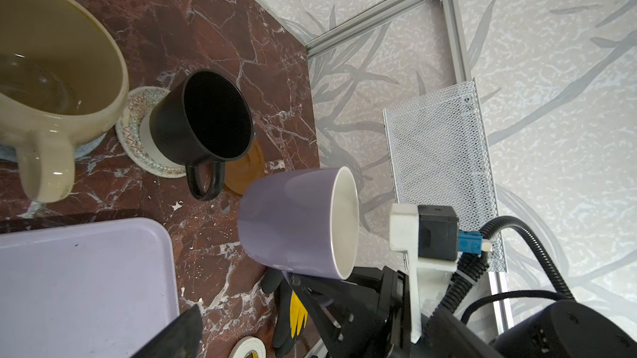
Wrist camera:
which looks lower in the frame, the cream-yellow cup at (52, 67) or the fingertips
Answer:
the fingertips
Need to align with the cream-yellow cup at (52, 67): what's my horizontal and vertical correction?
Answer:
left by 22.6 cm and up by 8.3 cm
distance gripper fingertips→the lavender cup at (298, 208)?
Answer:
9.1 cm
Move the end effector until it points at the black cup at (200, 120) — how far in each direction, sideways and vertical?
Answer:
left by 14.6 cm and up by 2.2 cm
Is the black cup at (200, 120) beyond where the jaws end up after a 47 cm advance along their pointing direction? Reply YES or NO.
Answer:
NO
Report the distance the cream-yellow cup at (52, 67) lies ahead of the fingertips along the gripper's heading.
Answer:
17.0 cm
